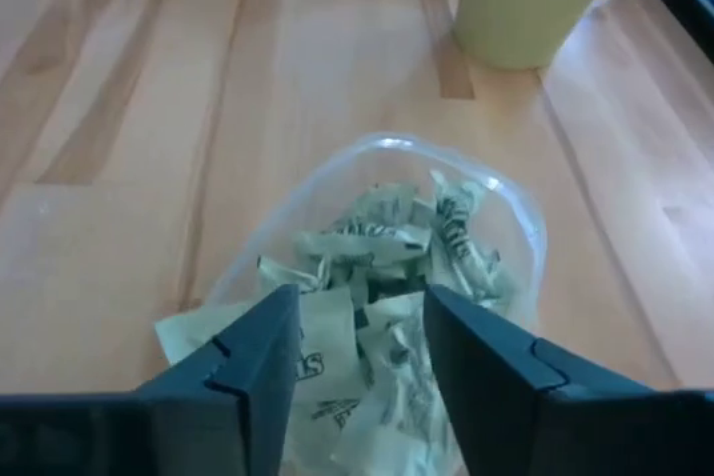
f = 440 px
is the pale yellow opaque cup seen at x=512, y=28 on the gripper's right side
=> yep
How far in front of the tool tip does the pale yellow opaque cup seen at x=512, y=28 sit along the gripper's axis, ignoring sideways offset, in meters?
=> 0.210
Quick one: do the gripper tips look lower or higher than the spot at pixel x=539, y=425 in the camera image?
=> higher
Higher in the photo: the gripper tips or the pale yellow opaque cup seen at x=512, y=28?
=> the pale yellow opaque cup seen at x=512, y=28
